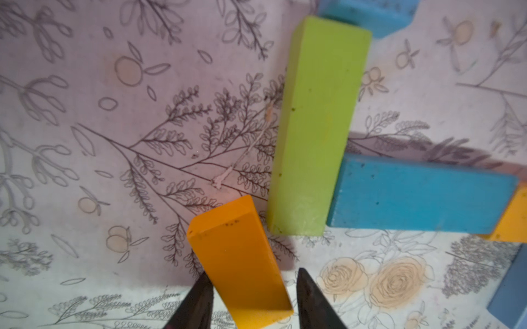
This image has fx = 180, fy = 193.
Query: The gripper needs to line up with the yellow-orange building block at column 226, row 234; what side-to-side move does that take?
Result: 1.2 cm to the left
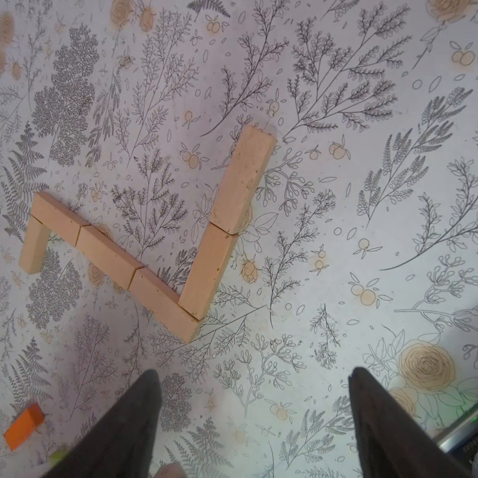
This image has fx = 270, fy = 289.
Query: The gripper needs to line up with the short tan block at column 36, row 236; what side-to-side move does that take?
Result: 29.0 cm to the left
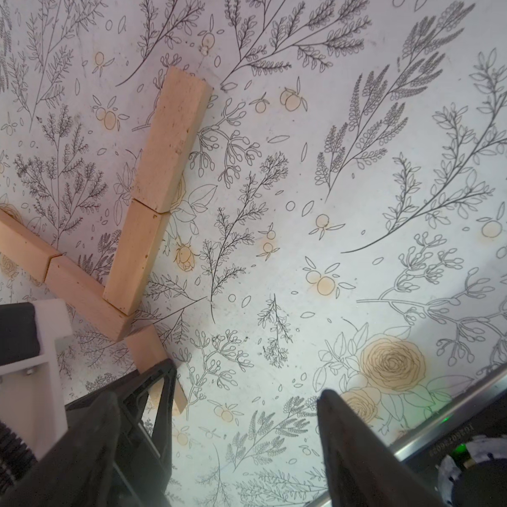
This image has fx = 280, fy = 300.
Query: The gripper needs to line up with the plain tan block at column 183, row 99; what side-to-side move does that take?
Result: 2.4 cm to the left
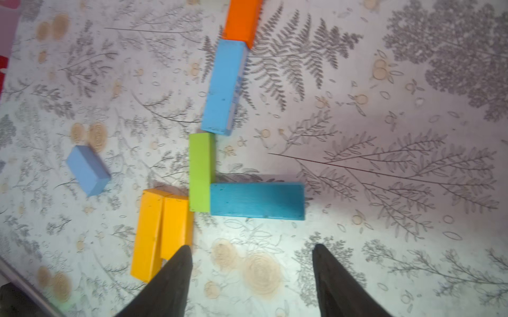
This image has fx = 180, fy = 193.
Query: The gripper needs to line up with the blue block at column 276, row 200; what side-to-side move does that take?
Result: 2.1 cm to the right
